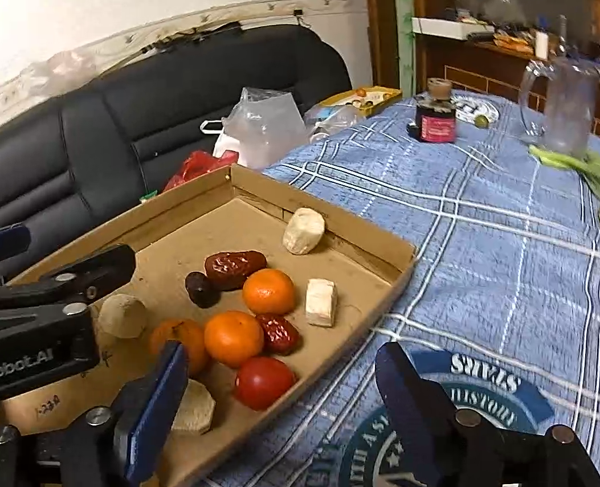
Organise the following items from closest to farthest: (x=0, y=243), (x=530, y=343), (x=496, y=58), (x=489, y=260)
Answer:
(x=0, y=243) < (x=530, y=343) < (x=489, y=260) < (x=496, y=58)

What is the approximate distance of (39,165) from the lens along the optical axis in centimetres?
77.9

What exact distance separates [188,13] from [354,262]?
4.085ft

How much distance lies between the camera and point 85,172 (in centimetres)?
85.6

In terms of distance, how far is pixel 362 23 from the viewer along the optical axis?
1456 millimetres

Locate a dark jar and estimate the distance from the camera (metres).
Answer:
(438, 118), 0.418 metres

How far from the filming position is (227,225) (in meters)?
0.316

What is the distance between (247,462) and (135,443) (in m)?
0.118

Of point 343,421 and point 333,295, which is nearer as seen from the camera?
point 343,421

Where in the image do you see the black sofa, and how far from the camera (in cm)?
(115, 135), 88.6 cm

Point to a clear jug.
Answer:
(565,107)

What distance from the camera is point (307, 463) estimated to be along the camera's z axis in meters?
0.157

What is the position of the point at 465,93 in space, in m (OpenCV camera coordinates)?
(0.342, -0.307, 0.613)

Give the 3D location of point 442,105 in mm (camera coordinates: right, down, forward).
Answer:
(193, -185, 418)

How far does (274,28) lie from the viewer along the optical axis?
1.129 metres

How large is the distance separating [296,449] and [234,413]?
40mm

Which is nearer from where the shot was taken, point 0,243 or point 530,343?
point 0,243

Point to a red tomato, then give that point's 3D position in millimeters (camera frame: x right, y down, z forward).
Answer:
(264, 381), at (-18, 71, 169)

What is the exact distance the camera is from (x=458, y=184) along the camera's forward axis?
321mm

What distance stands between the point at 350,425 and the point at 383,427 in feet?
0.061

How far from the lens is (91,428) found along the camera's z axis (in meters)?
0.065
